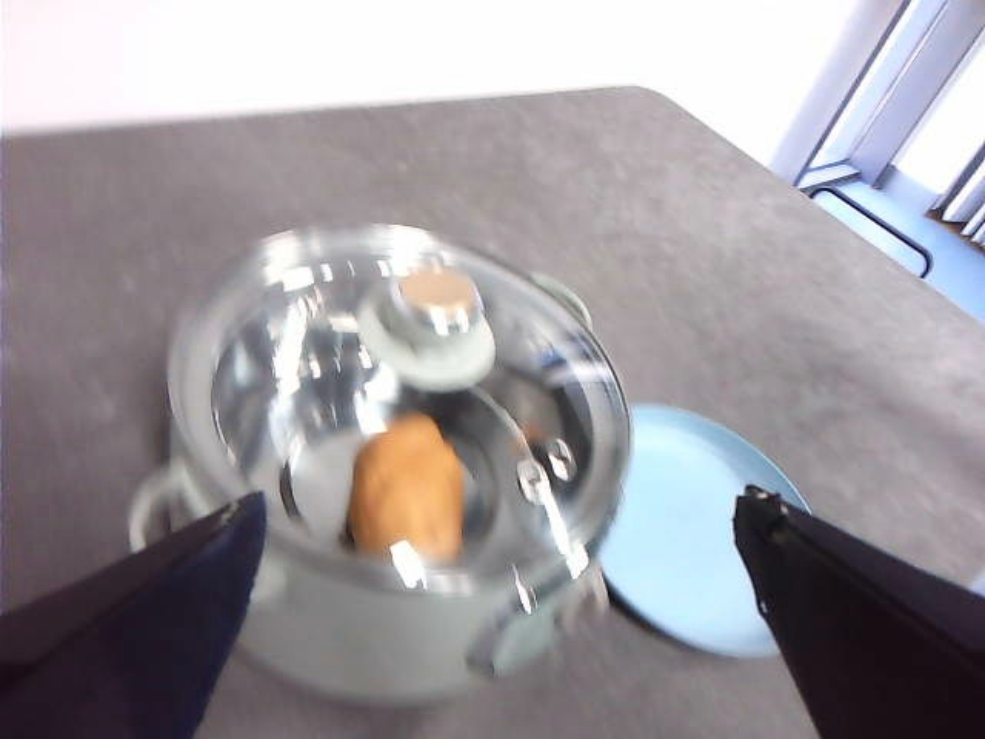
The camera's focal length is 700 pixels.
Query: Out of the orange-brown potato and the lid at (271, 393), which is closer to the end effector?
Result: orange-brown potato
Query: Tell me whether the jaws would still fall short of the plate at (671, 562) once pushed 600 mm along their axis. Return a boolean.
Result: false
Query: What left/right and up/down correction puts the plate at (671, 562) dead ahead of the jaws, in millimetres? Roughly is fine. Leave out the unit. Positive means right and down.
Result: (119, 229)
